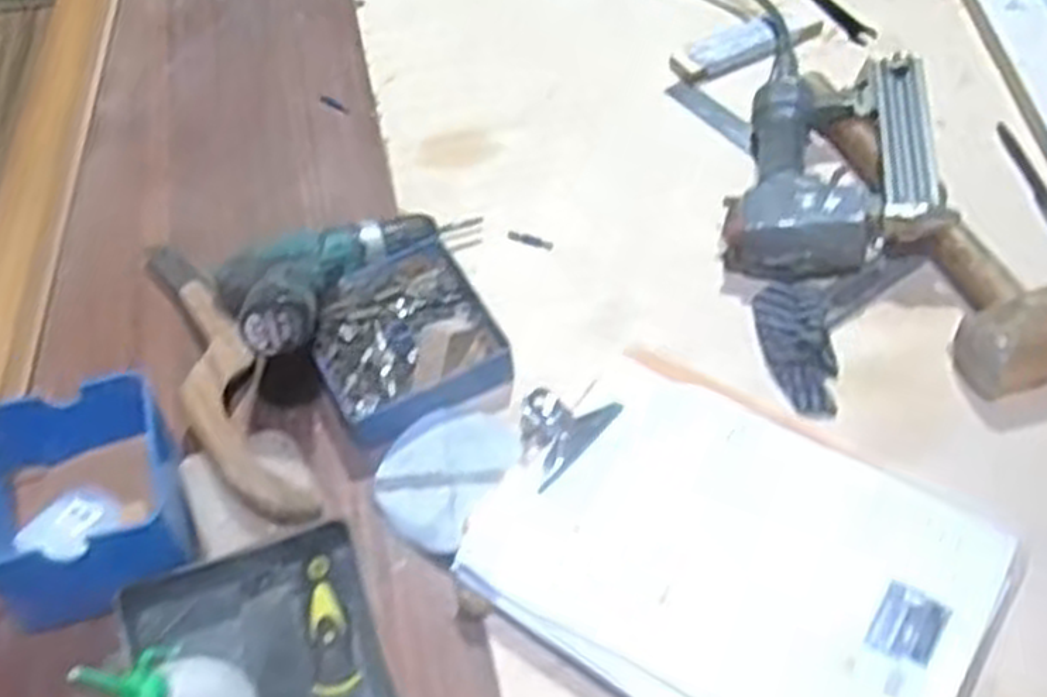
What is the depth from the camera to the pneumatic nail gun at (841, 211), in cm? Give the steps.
Edges: (793, 64), (793, 283)
True size parallel to the image plane ≈ 17.9 cm
Size in pixels = 283 − 64 = 219 px
Focal length ≈ 1070 px
Depth = focal length × true size ÷ size in pixels = 1070 × 17.9 ÷ 219 = 87.5 cm
